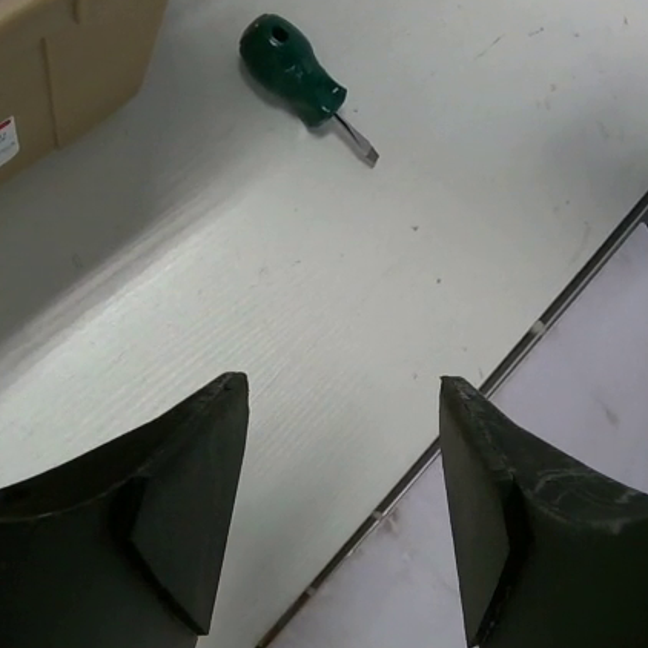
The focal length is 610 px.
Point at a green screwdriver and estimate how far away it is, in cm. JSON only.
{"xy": [274, 46], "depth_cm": 30.5}
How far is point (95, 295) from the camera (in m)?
0.290
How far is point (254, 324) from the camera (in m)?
0.321
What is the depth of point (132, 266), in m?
0.298
